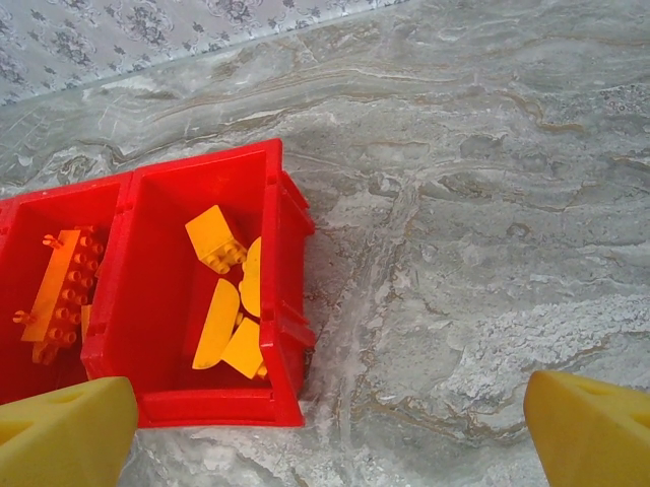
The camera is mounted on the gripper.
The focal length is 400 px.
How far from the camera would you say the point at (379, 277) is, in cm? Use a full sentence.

The point at (379, 277) has a depth from the camera of 29.1 centimeters.

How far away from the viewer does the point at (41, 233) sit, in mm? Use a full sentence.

The point at (41, 233) has a depth from the camera of 336 millimeters.

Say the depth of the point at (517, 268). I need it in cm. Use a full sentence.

The camera is separated from the point at (517, 268) by 26.5 centimeters.

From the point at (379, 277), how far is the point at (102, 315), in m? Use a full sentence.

The straight-line distance between the point at (379, 277) and the point at (102, 315) is 0.186 meters.

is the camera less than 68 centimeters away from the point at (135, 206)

yes

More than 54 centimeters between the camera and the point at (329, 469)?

no

